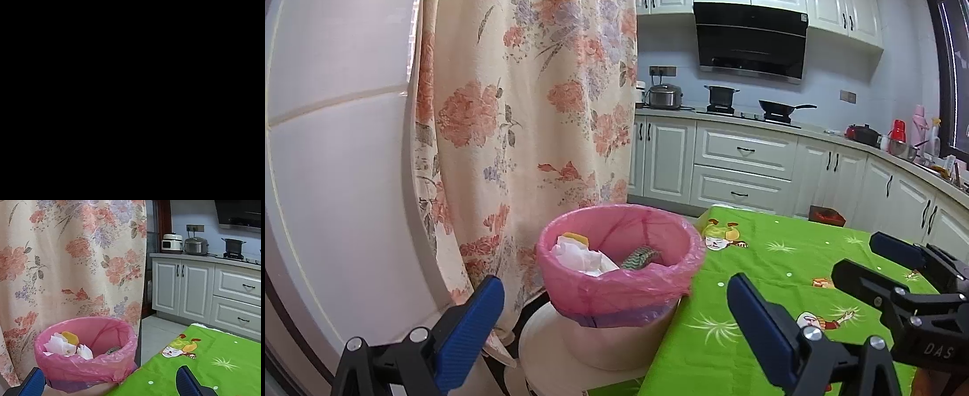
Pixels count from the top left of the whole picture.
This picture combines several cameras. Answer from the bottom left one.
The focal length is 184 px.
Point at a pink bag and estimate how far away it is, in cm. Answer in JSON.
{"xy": [85, 365], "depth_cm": 30.9}
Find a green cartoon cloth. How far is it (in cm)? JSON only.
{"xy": [244, 392], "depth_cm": 29.0}
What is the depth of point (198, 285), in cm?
170.8
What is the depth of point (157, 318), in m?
2.279
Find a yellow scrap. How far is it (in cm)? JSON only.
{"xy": [70, 336], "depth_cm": 49.6}
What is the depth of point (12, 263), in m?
0.416
